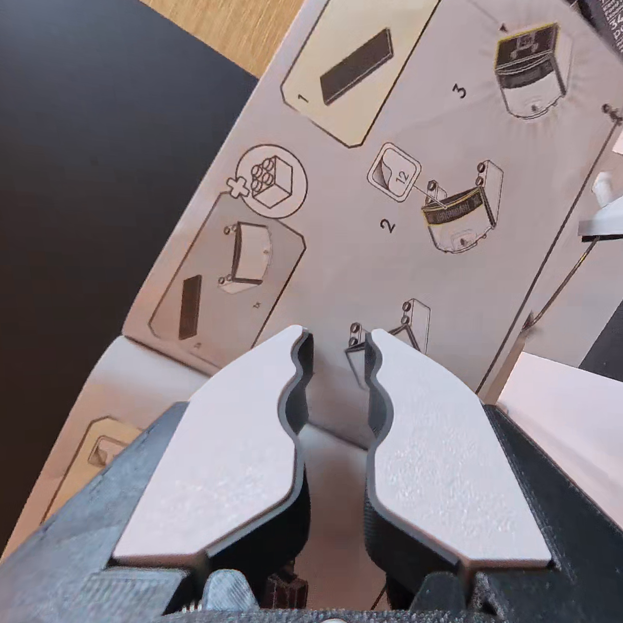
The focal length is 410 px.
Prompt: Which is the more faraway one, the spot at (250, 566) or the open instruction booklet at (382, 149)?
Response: The open instruction booklet at (382, 149), it's more distant.

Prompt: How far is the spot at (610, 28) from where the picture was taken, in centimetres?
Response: It's about 30.8 centimetres away.

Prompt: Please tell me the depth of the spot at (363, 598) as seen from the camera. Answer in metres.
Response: Its depth is about 0.139 metres.

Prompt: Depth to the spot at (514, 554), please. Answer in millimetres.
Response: 57 millimetres from the camera.

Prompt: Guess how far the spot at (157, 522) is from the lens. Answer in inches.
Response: Roughly 2.6 inches from the viewpoint.

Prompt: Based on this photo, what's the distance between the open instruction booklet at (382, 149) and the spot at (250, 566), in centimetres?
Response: Best guess: 12.5 centimetres.

